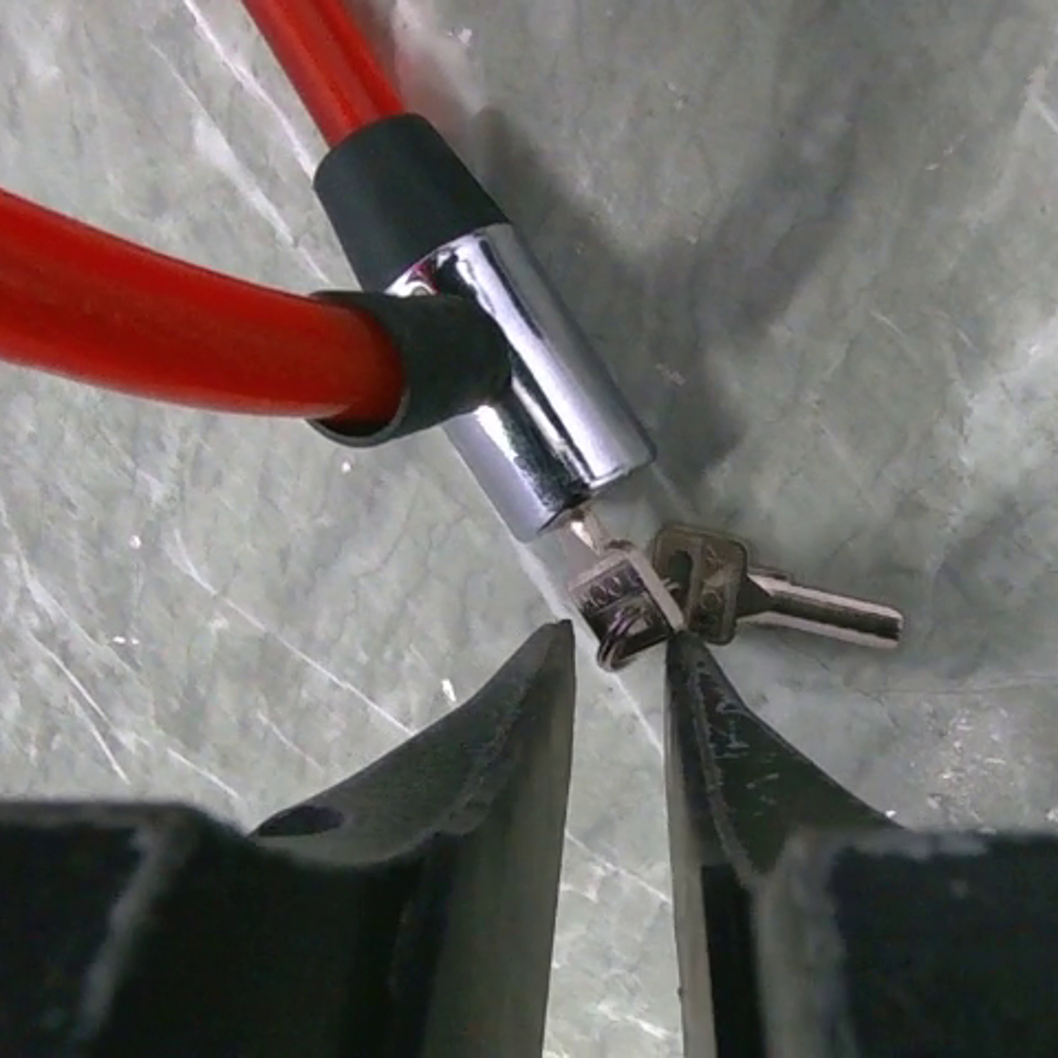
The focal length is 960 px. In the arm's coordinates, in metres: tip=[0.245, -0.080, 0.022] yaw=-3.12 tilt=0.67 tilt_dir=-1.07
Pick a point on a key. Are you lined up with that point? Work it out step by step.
Key: at (728, 596)
Where the gripper would land, going straight down: (619, 646)
Offset right in the image ≈ 0.017 m
Offset up in the image ≈ 0.010 m
Image right, in the arm's axes = (cos(yaw), sin(yaw)) = (cos(-3.12), sin(-3.12)) = (-1.000, -0.022)
Image up, in the arm's axes = (-sin(yaw), cos(yaw)) = (0.022, -1.000)
Move = offset right · image right + offset up · image up = 0.017 · (-1.000, -0.022) + 0.010 · (0.022, -1.000) = (-0.017, -0.010) m
Goal = tip + move = (0.245, -0.080) + (-0.017, -0.010) = (0.228, -0.090) m
Distance to move = √((-0.017)² + (-0.010)²) = 0.01972 m
Lined up (within 0.02 m)? 0.01972 < 0.02, so yes
